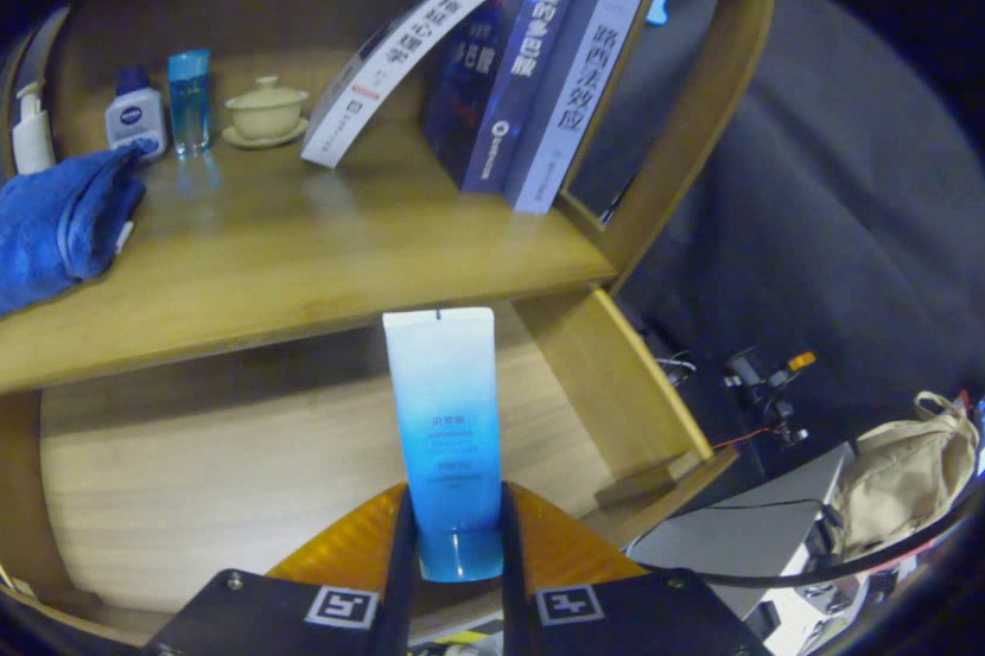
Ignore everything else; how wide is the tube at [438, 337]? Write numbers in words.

Thirty-four millimetres

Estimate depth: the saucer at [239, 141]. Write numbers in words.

Two hundred eighty-two millimetres

